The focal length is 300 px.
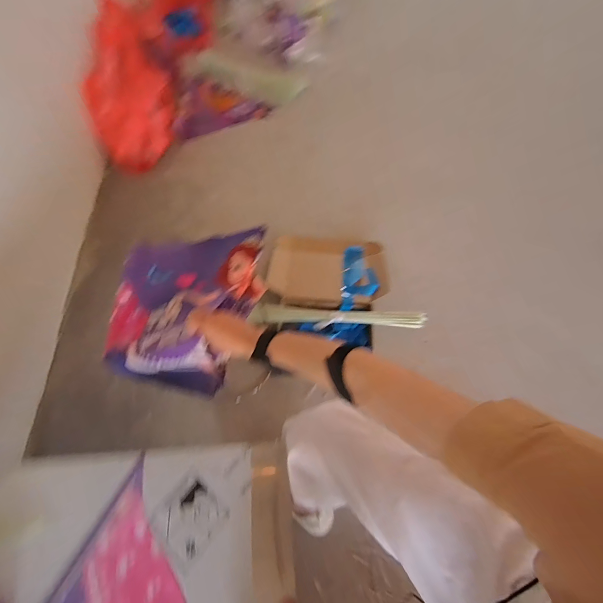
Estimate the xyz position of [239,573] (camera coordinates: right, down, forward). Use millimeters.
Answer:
(-90, 401, 429)

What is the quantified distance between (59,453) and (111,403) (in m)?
0.20

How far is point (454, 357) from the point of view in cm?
102.6

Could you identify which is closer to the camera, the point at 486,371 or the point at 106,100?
the point at 486,371

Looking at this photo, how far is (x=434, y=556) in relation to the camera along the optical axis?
1.269ft

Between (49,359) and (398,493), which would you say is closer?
(398,493)

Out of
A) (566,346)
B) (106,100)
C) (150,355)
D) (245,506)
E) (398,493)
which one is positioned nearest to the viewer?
(398,493)

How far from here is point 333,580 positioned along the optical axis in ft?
2.57

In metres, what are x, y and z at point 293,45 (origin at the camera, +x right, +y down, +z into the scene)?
(-0.050, -1.637, 1.918)

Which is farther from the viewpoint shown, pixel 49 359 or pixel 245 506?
pixel 49 359

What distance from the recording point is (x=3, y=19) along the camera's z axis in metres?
0.83

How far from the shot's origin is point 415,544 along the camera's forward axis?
396 mm

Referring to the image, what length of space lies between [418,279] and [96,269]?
1.14m

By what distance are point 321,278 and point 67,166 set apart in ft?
3.28

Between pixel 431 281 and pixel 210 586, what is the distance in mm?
1006

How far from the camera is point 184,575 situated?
0.43 m

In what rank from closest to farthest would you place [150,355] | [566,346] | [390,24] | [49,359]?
[150,355]
[566,346]
[49,359]
[390,24]

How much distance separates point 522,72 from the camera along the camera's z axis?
1.36 metres

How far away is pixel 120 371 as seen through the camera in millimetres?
597

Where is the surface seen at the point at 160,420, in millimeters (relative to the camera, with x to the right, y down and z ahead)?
(-489, 412, 1017)

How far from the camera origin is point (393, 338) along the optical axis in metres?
1.14

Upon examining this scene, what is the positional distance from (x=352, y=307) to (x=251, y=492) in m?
0.70

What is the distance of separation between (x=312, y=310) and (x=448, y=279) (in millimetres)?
473
